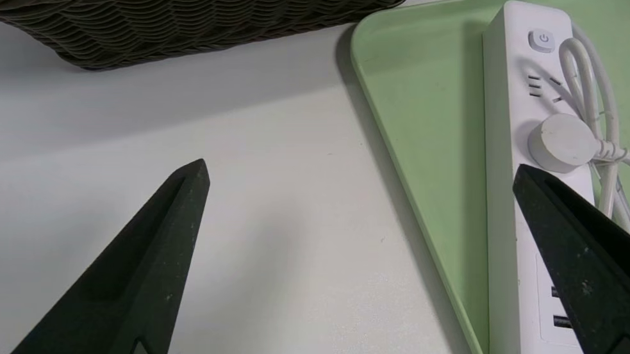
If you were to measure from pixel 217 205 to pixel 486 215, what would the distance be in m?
0.160

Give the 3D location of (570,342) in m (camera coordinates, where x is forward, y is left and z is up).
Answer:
(0.192, -0.124, -0.080)

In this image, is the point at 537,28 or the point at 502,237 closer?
the point at 502,237

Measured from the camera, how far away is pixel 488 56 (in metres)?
0.282

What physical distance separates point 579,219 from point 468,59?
0.226 metres

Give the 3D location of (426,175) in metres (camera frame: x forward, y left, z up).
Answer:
(0.254, -0.069, 0.001)

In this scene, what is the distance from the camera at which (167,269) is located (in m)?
0.091

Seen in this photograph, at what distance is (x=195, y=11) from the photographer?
8.79 inches

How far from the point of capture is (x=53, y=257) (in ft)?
0.716

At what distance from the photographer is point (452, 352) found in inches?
8.57

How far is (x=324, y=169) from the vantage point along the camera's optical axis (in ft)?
0.826

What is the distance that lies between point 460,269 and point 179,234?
0.180 m

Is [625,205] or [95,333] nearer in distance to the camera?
[95,333]

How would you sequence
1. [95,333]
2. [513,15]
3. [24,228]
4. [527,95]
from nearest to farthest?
1. [95,333]
2. [24,228]
3. [527,95]
4. [513,15]

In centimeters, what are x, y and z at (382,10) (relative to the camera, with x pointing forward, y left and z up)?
(28.7, -4.7, 11.5)

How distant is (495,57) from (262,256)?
0.198 m

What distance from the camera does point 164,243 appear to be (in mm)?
89

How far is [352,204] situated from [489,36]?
158 mm

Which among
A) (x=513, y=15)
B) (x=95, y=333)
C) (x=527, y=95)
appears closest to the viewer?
(x=95, y=333)

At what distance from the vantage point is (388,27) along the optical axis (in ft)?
0.964

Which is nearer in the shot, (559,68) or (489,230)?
(489,230)

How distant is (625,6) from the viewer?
1.082ft

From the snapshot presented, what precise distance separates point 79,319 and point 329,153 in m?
0.196
